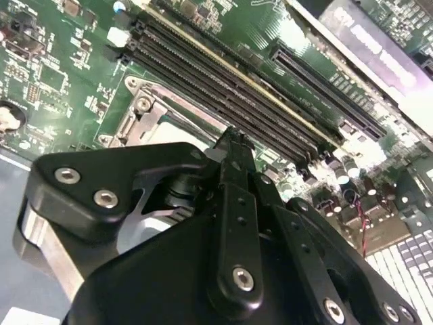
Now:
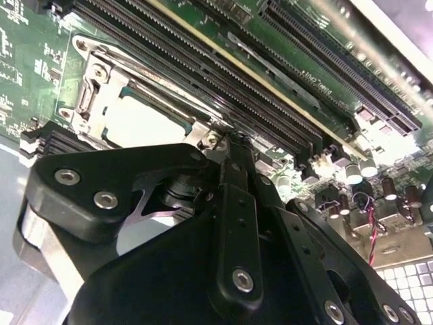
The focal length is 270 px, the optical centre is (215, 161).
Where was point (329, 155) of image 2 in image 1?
[324, 160]
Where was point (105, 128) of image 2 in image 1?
hidden
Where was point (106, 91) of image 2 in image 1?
[147, 119]
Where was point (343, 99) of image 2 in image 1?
[330, 117]
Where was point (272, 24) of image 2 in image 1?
[281, 66]
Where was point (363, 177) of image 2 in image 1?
[349, 178]
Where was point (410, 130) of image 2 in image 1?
[379, 136]
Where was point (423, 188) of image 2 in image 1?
[395, 185]
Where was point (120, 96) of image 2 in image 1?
[158, 122]
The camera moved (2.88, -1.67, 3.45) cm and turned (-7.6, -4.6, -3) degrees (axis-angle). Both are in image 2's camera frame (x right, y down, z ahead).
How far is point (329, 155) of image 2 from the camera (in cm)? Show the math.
Match in image 1: (324, 160)
Lens distortion: small
Without the rotation = (324, 160) rotated by (7.6, 4.6, 3) degrees = (352, 130)
Shift in y = 130 - 155 = -25 px
Pixels from centre = 130 - 161 = -31 px
Depth = (focal length × move down - pixels from centre × move ahead) / shift = (270 × (-1.67) - (-31) × 3.45) / (-25) = (-450.9 - (-106.95)) / (-25) = -343.95 / (-25) = 13.8 cm
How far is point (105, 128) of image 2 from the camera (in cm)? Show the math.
Match in image 1: hidden, so can't triangulate
Estimated depth ≈ 16.4 cm
